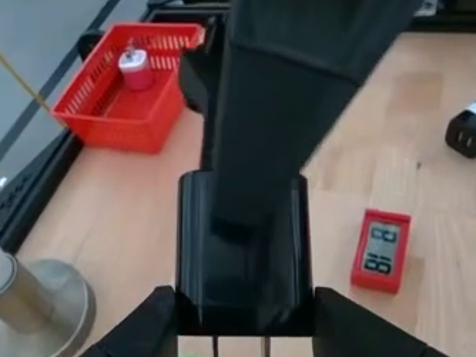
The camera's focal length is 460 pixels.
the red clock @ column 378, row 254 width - 3.3 cm.
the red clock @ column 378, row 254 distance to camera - 34.4 cm.
